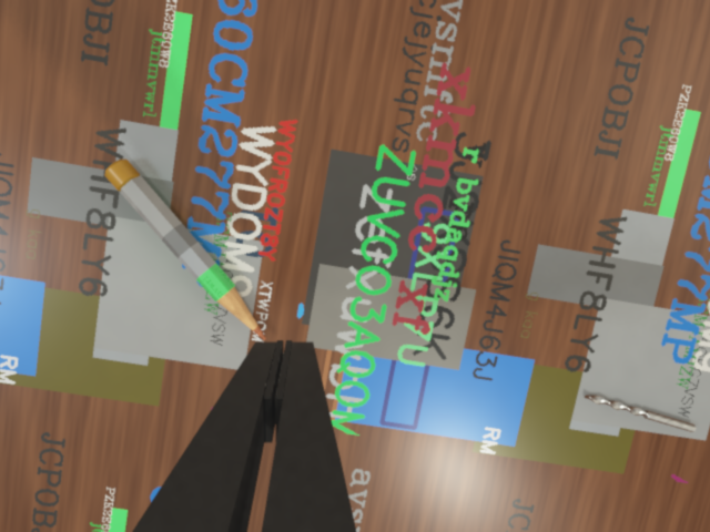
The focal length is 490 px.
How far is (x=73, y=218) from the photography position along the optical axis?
0.194 meters

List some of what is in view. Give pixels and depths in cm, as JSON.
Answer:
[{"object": "pencil", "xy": [179, 241], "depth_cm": 19.0}]

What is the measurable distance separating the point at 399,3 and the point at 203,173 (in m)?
0.104

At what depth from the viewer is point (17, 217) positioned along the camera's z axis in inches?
7.54

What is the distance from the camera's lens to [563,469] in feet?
0.755

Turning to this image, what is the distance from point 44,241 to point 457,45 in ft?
0.612

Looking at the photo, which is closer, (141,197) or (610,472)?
(141,197)

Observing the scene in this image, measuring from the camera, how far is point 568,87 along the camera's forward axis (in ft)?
0.681

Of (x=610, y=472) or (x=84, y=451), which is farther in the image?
(x=610, y=472)

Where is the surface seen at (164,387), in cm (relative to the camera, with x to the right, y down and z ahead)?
(-8.2, 5.2, 20.7)

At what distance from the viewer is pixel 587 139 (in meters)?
0.211

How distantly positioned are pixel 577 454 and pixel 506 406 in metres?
0.041

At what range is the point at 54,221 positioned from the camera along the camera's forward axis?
0.193 meters

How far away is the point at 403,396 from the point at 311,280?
6.6 cm

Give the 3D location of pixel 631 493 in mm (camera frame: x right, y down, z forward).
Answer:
(127, 105, 235)

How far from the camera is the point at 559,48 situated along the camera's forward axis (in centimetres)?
20.5

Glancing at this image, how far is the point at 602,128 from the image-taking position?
0.211 meters
